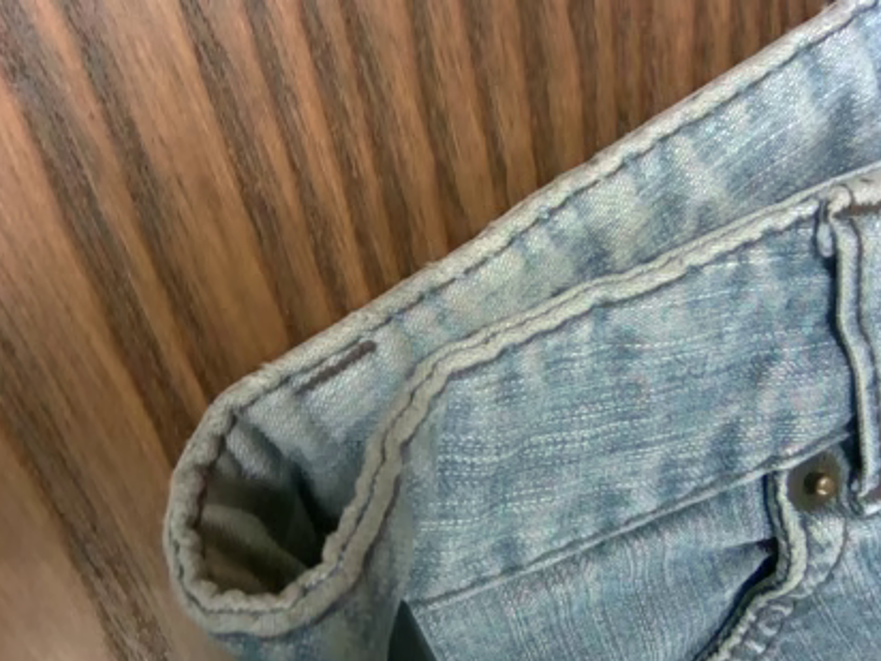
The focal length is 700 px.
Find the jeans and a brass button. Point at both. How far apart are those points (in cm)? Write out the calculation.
Jeans: at (646, 448), depth ≈ 10.7 cm
Brass button: at (817, 478), depth ≈ 12.2 cm
Gap in the image plane ≈ 3.8 cm
Depth gap = 12.2 − 10.7 = 1.5 cm
Total distance = √(gap in the image plane² + depth gap²) = √(3.8² + 1.5²) = 4.1 cm
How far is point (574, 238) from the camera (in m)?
0.09
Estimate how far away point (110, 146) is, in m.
0.08
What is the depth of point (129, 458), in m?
0.09
